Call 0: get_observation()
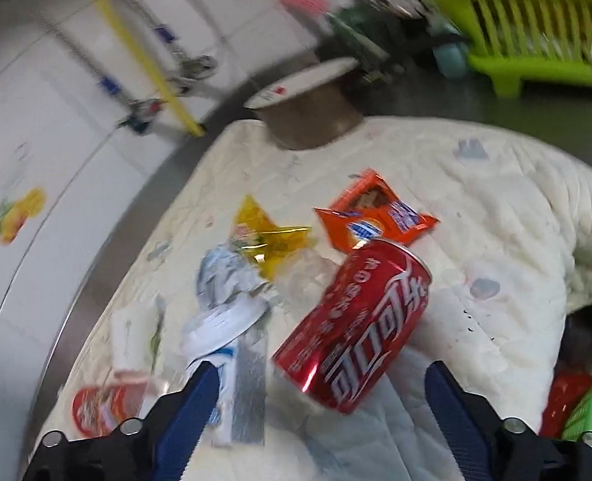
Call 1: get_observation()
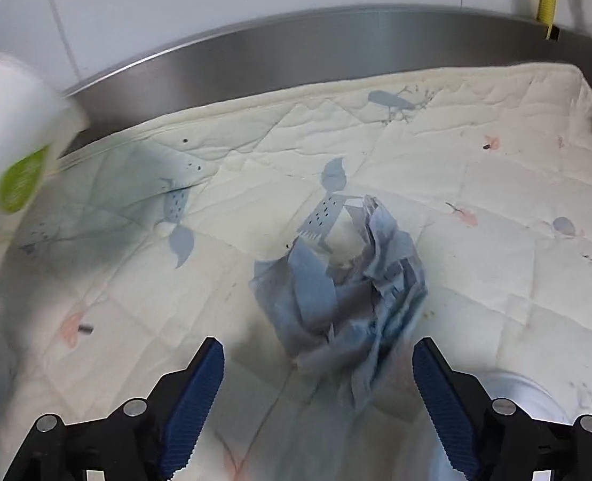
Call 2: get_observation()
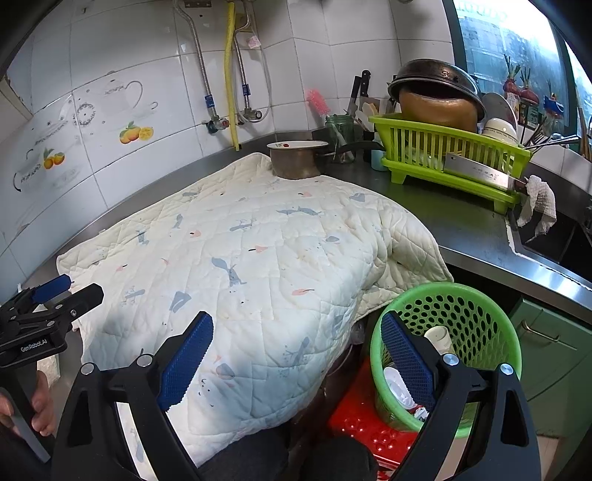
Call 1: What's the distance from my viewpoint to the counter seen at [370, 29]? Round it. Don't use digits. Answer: eight inches
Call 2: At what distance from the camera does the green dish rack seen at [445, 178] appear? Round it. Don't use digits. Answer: seventeen inches
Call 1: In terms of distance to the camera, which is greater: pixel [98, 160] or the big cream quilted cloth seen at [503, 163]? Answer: the big cream quilted cloth seen at [503, 163]
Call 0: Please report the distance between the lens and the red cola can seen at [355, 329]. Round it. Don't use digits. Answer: six inches
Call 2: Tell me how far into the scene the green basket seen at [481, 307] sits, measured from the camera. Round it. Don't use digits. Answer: twelve inches
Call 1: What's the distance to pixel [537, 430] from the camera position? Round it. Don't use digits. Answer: two inches
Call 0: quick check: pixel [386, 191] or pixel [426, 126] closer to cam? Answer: pixel [386, 191]
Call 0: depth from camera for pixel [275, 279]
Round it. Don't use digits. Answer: ten inches
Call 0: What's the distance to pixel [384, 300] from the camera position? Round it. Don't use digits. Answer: seven inches
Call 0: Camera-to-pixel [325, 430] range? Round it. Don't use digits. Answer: seven inches
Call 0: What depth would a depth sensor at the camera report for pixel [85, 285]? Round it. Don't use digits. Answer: fifteen inches
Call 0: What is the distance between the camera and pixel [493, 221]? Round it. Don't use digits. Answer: eight inches
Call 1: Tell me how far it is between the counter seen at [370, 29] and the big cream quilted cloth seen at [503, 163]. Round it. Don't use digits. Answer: six inches
